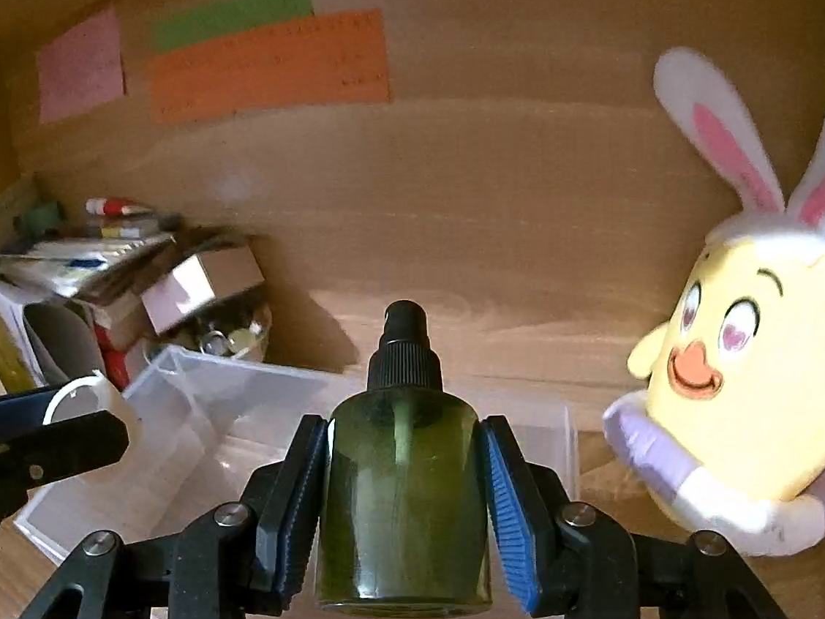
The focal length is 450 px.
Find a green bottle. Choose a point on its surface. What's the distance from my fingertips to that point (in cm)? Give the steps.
Where the fingertips would meet: at (403, 442), depth ≈ 12.9 cm
Green bottle: at (401, 527), depth ≈ 8.5 cm
Forward = object depth - fingertip depth = 8.5 - 12.9 = -4.4 cm
Right of the fingertips ≈ -0.1 cm
Down from the fingertips ≈ 0.6 cm
Distance = sqrt(forward^2 + right^2 + down^2) = sqrt((-4.4)^2 + (-0.1)^2 + 0.6^2) = 4.4 cm
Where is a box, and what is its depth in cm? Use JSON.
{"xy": [211, 276], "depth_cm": 30.2}
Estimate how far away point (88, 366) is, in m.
0.304
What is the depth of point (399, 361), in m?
0.126
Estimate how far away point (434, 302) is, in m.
0.342
